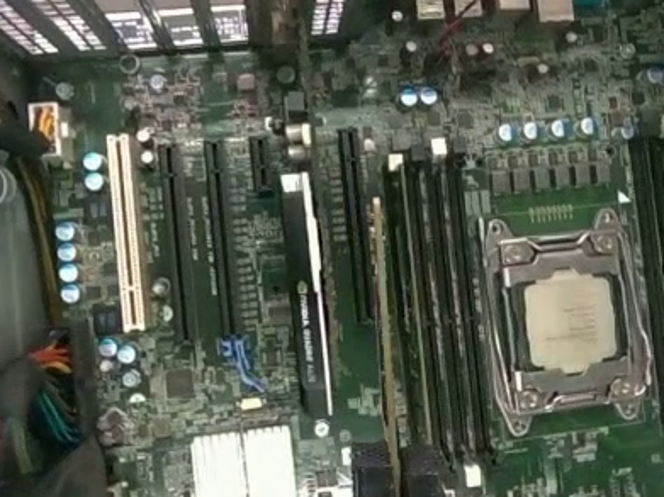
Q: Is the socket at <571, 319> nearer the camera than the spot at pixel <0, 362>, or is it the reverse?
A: That would be the spot at pixel <0, 362>.
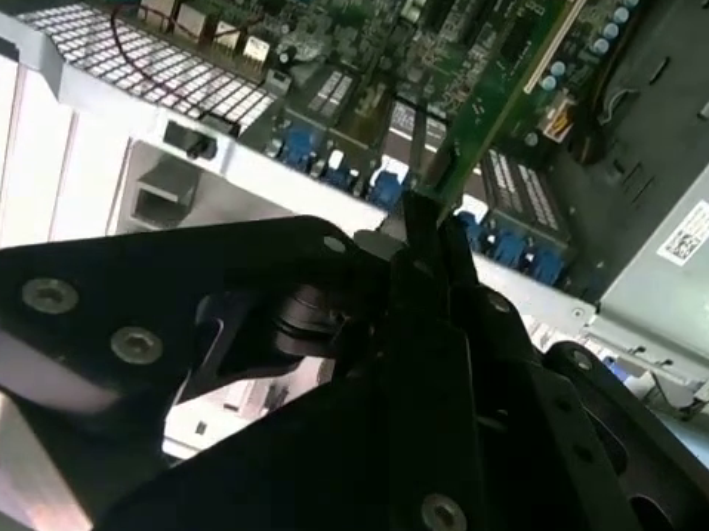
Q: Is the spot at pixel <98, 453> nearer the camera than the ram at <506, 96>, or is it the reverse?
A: That would be the spot at pixel <98, 453>.
